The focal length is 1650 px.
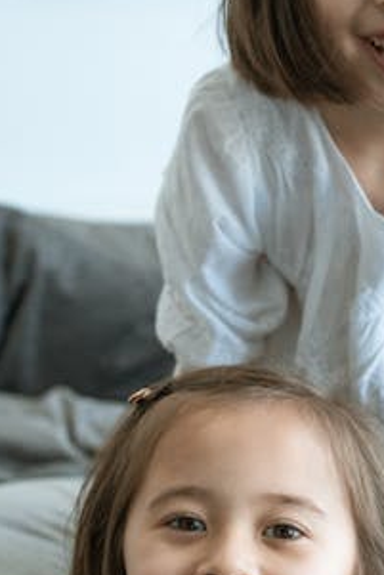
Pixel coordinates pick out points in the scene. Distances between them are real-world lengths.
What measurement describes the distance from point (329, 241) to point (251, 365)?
0.20m

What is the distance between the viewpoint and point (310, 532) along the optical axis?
1184 millimetres

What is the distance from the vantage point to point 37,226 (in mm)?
2969

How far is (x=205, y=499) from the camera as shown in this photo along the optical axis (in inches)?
46.5

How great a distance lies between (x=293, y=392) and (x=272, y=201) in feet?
0.90

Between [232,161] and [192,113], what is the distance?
0.07 m

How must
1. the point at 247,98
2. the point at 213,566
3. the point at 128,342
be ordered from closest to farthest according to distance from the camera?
the point at 213,566 < the point at 247,98 < the point at 128,342

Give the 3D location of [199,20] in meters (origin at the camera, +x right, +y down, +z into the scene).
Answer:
(0.02, -0.53, 3.27)

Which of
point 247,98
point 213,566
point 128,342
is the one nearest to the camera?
point 213,566

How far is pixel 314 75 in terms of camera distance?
140 cm

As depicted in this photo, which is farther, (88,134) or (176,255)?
(88,134)

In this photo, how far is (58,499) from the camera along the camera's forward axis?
1994mm

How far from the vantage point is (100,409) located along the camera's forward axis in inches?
104

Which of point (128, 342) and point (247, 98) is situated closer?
point (247, 98)

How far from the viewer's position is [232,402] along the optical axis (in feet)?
4.04

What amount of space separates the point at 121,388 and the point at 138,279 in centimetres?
19

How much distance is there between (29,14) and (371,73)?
2.00 m

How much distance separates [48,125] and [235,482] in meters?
2.21

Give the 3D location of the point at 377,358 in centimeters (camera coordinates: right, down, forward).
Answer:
(17, 6, 147)

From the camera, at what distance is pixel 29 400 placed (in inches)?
111

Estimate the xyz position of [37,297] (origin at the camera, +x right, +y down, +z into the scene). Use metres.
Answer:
(-0.27, 0.02, 2.89)

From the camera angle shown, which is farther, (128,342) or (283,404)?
(128,342)

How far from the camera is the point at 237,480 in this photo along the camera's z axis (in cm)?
118
